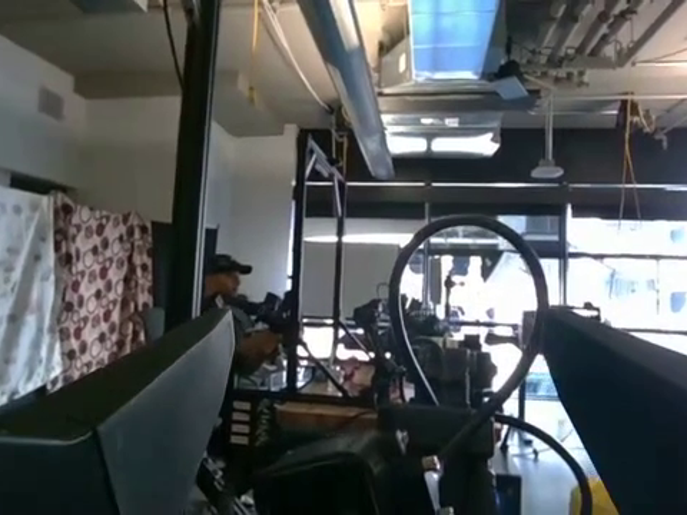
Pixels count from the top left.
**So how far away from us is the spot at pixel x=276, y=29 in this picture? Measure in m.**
3.20

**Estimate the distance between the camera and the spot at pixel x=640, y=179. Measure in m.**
4.07

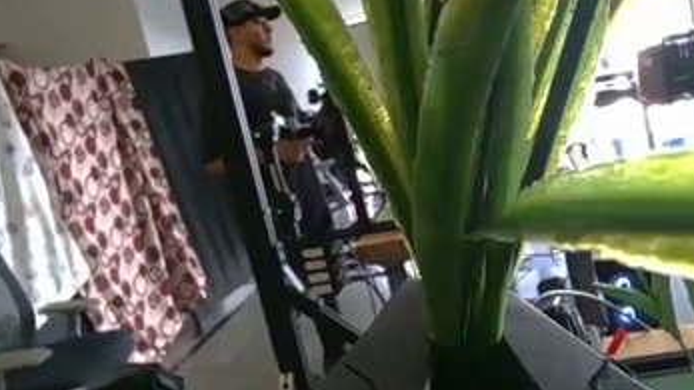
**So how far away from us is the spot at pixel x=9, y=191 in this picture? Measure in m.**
3.05

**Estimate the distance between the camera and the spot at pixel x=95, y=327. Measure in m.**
3.42

